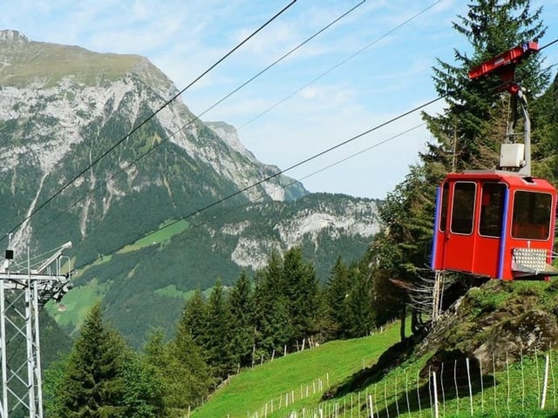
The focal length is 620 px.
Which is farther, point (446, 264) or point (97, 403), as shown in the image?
point (97, 403)

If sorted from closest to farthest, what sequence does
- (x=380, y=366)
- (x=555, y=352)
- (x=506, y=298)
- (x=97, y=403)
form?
1. (x=555, y=352)
2. (x=506, y=298)
3. (x=380, y=366)
4. (x=97, y=403)

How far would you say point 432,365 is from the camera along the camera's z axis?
78.9 feet

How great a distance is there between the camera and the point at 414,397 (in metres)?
23.0

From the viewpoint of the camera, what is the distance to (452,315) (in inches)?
1137

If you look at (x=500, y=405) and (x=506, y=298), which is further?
(x=506, y=298)

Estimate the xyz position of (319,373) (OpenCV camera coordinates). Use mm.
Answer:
(3675, 14897, 56094)

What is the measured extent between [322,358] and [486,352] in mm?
45224

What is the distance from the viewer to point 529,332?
19.9m

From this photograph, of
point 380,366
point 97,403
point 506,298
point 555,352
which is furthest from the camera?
point 97,403

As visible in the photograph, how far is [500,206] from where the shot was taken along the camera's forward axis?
15.2 meters

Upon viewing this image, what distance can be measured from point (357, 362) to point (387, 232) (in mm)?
15511

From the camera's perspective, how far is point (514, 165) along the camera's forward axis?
15.5m

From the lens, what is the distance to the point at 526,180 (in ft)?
49.9

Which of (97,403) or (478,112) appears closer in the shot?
(478,112)

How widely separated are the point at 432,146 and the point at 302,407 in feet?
62.1

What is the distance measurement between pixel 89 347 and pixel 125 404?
6.54 m

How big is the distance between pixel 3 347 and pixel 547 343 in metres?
22.1

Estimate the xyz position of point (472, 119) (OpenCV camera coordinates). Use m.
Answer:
(12.16, -5.60, 38.78)

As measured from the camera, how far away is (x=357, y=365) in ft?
162

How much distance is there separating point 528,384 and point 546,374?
2.37m

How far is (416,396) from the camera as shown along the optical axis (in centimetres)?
2298

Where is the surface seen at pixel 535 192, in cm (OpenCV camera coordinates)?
(628, -39, 1514)
